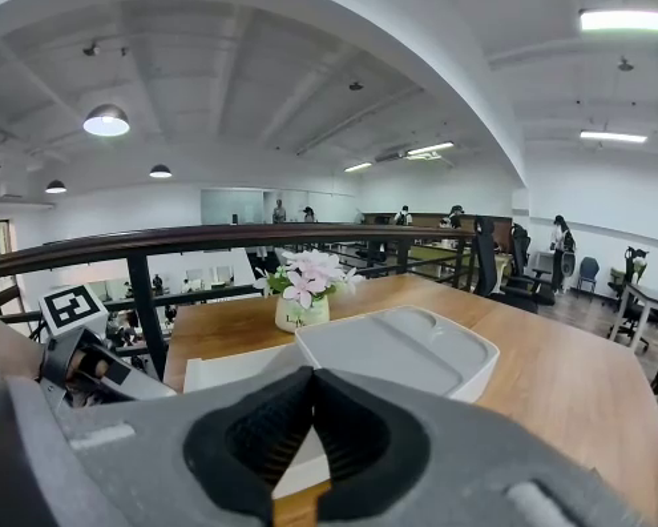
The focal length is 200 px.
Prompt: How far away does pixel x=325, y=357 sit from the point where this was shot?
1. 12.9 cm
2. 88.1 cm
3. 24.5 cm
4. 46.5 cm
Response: 3

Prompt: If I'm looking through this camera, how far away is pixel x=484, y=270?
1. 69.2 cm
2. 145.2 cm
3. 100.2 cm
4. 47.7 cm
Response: 2

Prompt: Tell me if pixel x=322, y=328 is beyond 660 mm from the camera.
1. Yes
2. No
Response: 2

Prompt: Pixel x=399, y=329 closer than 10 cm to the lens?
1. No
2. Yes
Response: 1

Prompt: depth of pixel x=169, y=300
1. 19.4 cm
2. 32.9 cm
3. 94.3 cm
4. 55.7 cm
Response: 4

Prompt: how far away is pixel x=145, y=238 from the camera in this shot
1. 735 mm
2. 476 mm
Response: 2

